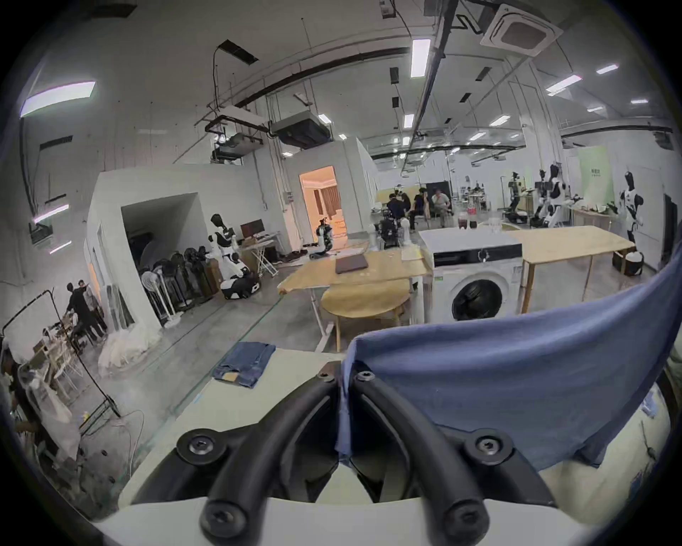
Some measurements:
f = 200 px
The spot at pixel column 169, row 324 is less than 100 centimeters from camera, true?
no
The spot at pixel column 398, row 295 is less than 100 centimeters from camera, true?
no
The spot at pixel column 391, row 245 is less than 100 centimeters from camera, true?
no
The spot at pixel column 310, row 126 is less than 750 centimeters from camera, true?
yes
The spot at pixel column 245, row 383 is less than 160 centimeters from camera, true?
yes
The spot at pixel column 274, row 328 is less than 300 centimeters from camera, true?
yes
